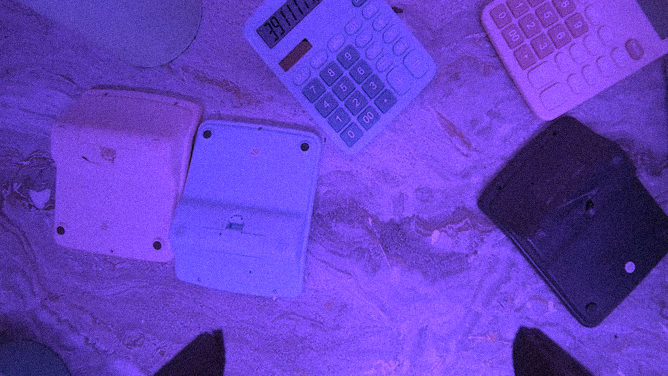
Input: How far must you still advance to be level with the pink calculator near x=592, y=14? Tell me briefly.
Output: Close to 239 mm.
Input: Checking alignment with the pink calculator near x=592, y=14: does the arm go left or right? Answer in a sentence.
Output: I'd say right.
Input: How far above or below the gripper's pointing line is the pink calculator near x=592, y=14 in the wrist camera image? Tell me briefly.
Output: Estimate: 78 mm up.
